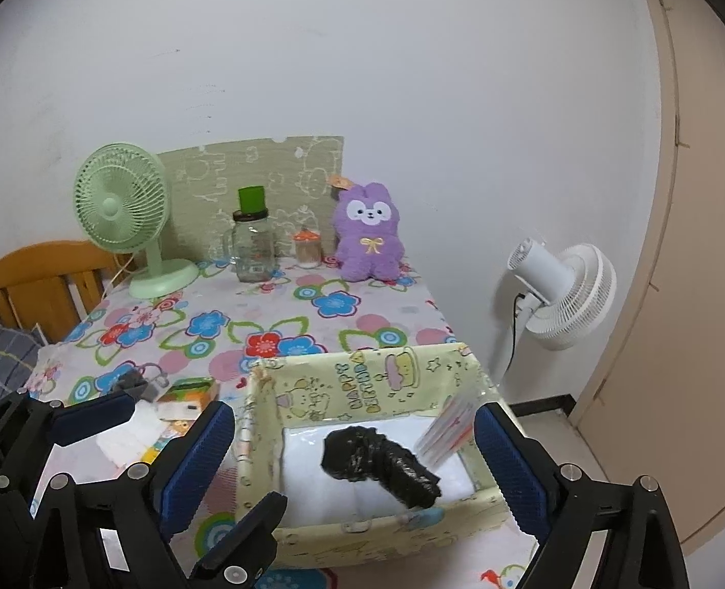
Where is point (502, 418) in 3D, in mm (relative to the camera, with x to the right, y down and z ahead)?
(48, 41, 93)

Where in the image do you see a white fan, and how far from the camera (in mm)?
[561,296], 633 mm

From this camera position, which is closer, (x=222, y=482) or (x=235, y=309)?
(x=222, y=482)

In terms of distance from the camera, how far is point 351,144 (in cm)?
63.7

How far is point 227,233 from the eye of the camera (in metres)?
0.692

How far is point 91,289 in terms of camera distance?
25.69 inches

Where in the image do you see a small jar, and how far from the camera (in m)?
[308, 249], 0.651 m

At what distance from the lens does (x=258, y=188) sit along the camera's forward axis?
539 mm

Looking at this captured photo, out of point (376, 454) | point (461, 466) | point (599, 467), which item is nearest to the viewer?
point (376, 454)

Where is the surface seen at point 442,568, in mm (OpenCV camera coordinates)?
(66, 212, 172)

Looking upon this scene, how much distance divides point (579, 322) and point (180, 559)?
29.72 inches

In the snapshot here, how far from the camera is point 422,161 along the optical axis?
0.669 meters

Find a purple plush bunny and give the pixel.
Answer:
[369,234]

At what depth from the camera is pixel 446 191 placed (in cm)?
70.7

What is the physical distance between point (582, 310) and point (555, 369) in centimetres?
64.5

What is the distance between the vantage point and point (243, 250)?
563 mm

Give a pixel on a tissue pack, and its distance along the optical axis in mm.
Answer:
(182, 403), 263 mm

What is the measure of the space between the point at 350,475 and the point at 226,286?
473 millimetres

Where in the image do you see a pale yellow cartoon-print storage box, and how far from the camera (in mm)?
(356, 383), 271 mm

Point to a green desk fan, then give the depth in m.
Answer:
[126,214], 0.423 m

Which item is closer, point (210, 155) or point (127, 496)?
point (127, 496)

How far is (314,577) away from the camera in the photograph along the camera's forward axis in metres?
0.164

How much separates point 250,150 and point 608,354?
136.2 cm
